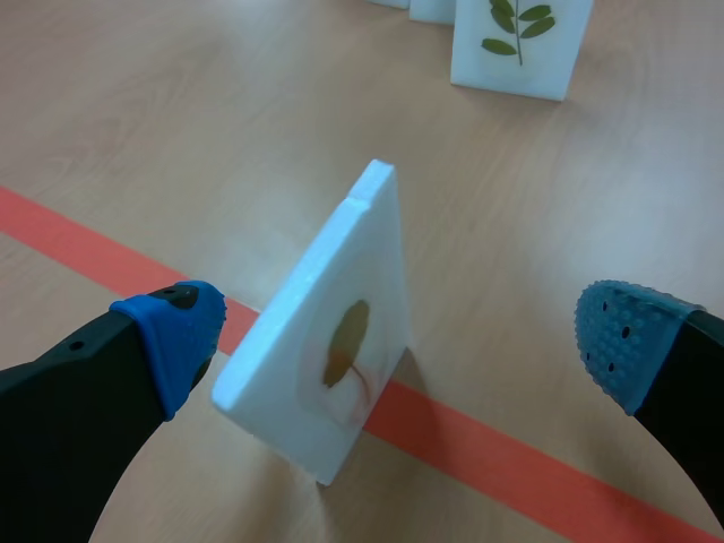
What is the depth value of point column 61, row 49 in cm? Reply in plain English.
The estimated depth of point column 61, row 49 from the camera is 29.1 cm.
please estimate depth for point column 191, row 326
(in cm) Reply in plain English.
The z-distance from the camera to point column 191, row 326 is 9.8 cm.
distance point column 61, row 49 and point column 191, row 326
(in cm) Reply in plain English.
Taking depth into account, point column 61, row 49 and point column 191, row 326 are 30.1 cm apart.
